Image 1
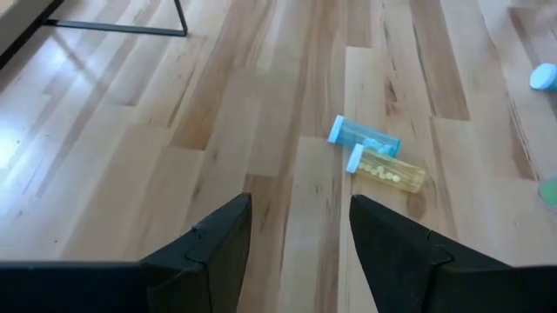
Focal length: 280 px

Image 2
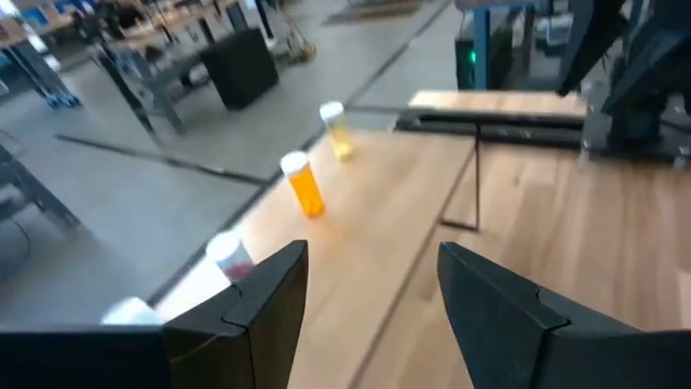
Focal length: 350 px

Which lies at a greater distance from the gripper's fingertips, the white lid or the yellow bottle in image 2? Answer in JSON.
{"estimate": "yellow bottle"}
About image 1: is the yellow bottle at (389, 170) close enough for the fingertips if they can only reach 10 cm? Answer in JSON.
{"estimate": false}
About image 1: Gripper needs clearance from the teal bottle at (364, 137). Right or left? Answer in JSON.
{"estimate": "left"}
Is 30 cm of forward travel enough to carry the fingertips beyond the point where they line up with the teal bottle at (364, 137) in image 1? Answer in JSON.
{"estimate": true}
